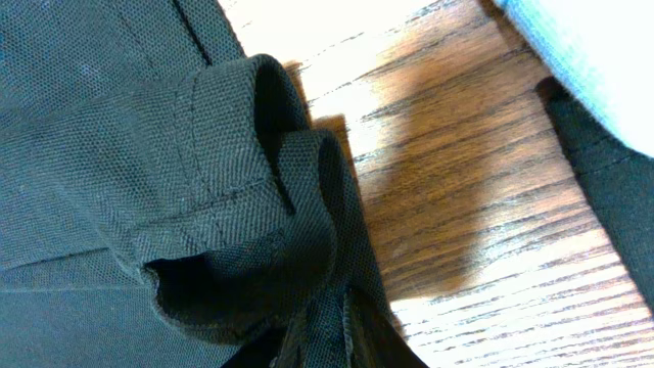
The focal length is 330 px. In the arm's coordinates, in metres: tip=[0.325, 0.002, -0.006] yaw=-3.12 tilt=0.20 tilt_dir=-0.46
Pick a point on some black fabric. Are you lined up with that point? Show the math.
Black fabric: pixel (614, 170)
Where the gripper would land: (323, 304)
Offset right in the picture ≈ 0.063 m
Offset up in the picture ≈ 0.044 m
Picture right, in the arm's axes = (cos(yaw), sin(yaw)) = (cos(-3.12), sin(-3.12)) = (-1.000, -0.022)
Picture up, in the arm's axes = (-sin(yaw), cos(yaw)) = (0.022, -1.000)
Move = offset right * picture right + offset up * picture up = 0.063 * (-1.000, -0.022) + 0.044 * (0.022, -1.000) = (-0.062, -0.045) m
New position = tip + move = (0.325, 0.002) + (-0.062, -0.045) = (0.263, -0.043) m
Distance to move = sqrt((-0.062)^2 + (-0.045)^2) = 0.077 m
Lined up (within 0.02 m)? 0.077 >= 0.02, so no
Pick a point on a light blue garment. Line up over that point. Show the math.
Light blue garment: pixel (589, 35)
Where the gripper would land: (323, 304)
Offset right in the picture ≈ 0.049 m
Offset up in the picture ≈ 0.070 m
Picture right, in the arm's axes = (cos(yaw), sin(yaw)) = (cos(-3.12), sin(-3.12)) = (-1.000, -0.022)
Picture up, in the arm's axes = (-sin(yaw), cos(yaw)) = (0.022, -1.000)
Move = offset right * picture right + offset up * picture up = 0.049 * (-1.000, -0.022) + 0.070 * (0.022, -1.000) = (-0.047, -0.071) m
New position = tip + move = (0.325, 0.002) + (-0.047, -0.071) = (0.278, -0.069) m
Distance to move = sqrt((-0.047)^2 + (-0.071)^2) = 0.085 m
Lined up already (within 0.02 m)? 0.085 >= 0.02, so no
